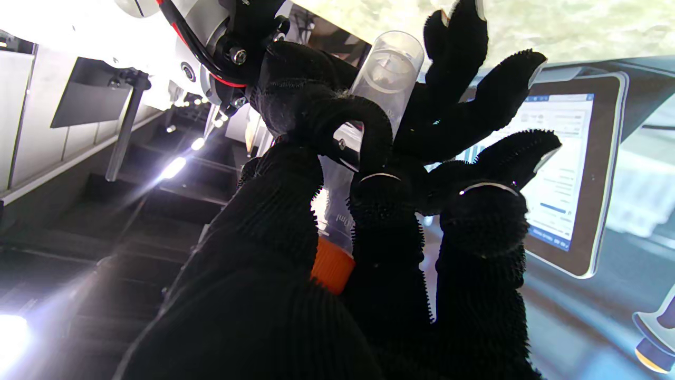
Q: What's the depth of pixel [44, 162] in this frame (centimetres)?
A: Its depth is about 306.1 centimetres.
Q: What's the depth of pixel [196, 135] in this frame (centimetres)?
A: Its depth is about 429.6 centimetres.
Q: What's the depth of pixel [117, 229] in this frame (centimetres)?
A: Its depth is about 336.2 centimetres.
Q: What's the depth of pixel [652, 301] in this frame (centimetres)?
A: Its depth is about 41.0 centimetres.
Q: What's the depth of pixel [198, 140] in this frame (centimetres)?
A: Its depth is about 417.7 centimetres.
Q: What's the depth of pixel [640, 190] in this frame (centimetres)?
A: Its depth is about 45.7 centimetres.
